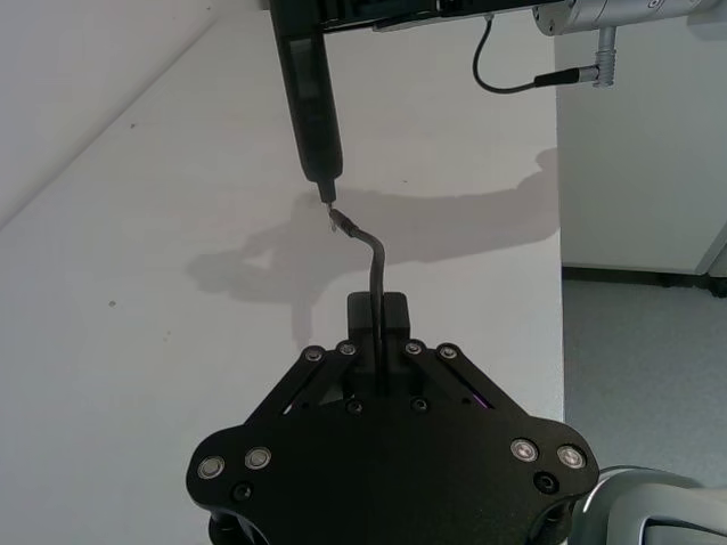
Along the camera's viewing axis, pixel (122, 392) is 35.0 centimetres out.
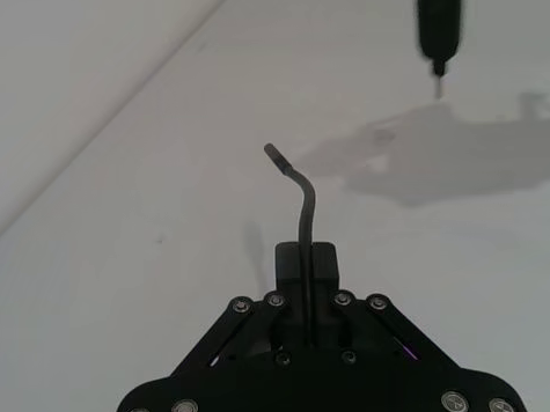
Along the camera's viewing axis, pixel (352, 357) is 12.2 centimetres out.
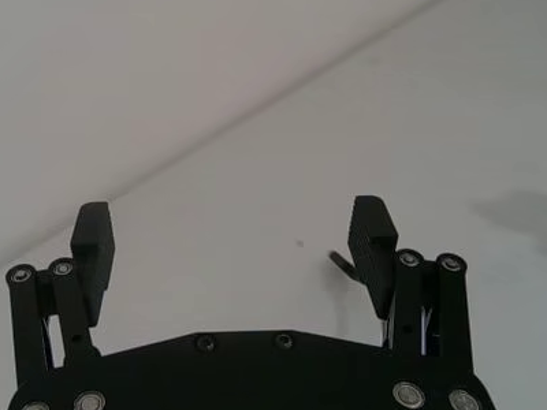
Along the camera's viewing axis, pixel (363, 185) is 48.7 centimetres out.
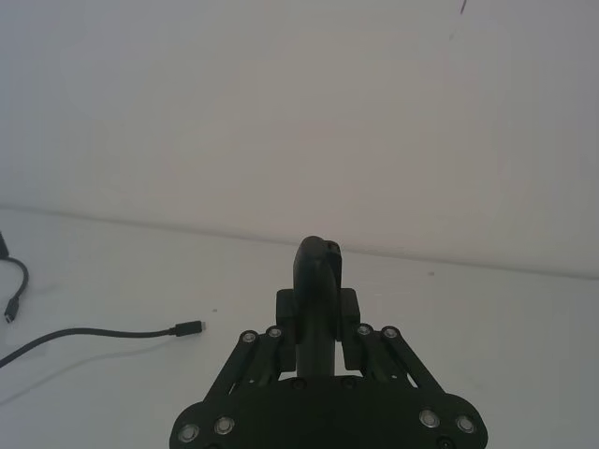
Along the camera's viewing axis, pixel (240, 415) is 10.3 centimetres out.
